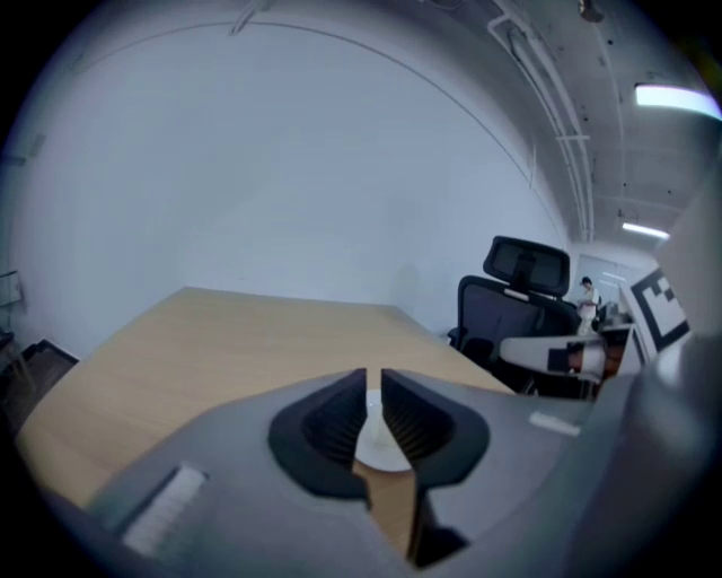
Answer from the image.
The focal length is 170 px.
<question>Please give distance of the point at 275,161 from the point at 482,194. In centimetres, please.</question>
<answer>Somewhere around 122 centimetres.</answer>
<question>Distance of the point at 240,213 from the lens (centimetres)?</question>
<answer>Close to 52 centimetres.</answer>
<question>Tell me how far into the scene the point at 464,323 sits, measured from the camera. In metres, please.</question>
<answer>0.75 metres.</answer>
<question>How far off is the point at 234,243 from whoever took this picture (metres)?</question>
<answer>The point at 234,243 sits about 0.54 metres away.</answer>
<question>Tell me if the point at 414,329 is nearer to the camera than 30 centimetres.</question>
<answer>No</answer>
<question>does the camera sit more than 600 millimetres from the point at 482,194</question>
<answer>Yes</answer>
